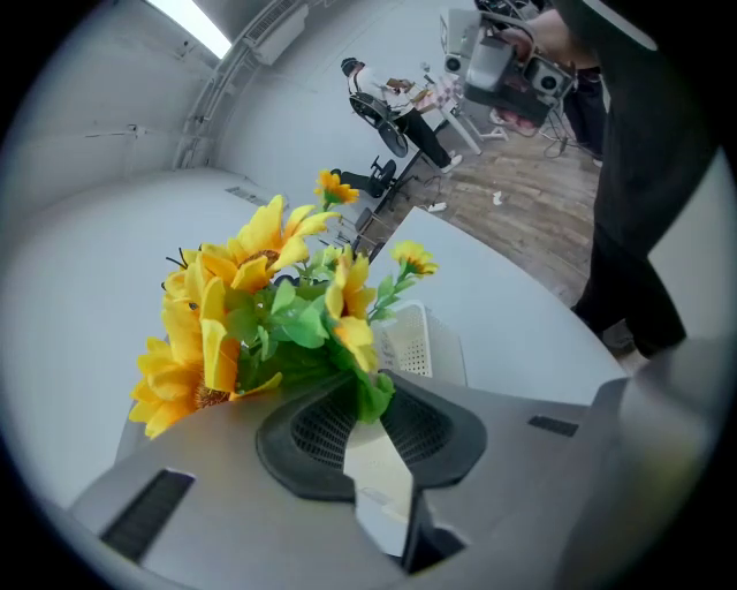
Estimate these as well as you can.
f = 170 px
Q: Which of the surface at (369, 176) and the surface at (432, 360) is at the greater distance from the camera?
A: The surface at (369, 176).
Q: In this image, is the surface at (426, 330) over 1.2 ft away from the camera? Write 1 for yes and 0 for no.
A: 0
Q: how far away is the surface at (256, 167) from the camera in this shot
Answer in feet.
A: About 6.8 ft.
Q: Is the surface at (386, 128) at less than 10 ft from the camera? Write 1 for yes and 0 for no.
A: 1
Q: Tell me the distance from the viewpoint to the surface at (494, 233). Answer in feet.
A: About 3.6 ft.
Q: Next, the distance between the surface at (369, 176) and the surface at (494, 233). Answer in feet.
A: About 6.9 ft.
